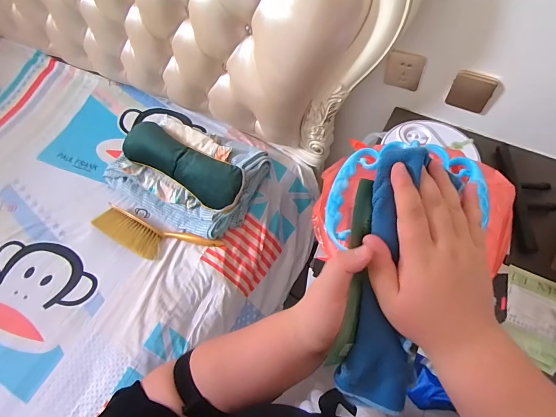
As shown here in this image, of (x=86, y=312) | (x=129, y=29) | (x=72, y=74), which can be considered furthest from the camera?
(x=72, y=74)

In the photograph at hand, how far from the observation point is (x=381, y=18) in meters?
0.685

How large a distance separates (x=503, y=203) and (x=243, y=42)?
67.1 centimetres

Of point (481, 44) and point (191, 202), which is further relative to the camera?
point (191, 202)

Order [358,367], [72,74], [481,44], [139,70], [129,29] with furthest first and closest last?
[72,74], [139,70], [129,29], [481,44], [358,367]

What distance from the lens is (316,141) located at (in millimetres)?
1016

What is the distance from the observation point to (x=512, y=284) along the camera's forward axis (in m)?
0.660

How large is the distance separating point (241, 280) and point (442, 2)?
2.676ft

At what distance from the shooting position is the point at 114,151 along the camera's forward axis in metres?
1.193

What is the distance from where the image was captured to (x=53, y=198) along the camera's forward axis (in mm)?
1086

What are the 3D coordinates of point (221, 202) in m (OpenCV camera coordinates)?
(-0.161, -0.016, 0.951)

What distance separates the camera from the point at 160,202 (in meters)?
1.057

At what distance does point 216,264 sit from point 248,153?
0.361 metres

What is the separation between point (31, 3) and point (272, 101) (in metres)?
1.019

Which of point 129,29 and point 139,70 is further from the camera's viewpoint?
point 139,70

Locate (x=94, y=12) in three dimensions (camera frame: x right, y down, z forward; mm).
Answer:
(-571, -604, 1071)

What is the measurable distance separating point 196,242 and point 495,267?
744mm

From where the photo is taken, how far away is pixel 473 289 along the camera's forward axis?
25.3cm

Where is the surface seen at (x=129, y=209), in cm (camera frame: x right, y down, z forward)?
(-47.8, 0.6, 108.0)

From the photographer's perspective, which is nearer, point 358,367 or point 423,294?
point 423,294

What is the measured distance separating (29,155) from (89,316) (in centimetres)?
66.1

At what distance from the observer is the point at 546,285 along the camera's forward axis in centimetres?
64.7

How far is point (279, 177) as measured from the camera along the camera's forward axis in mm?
1074
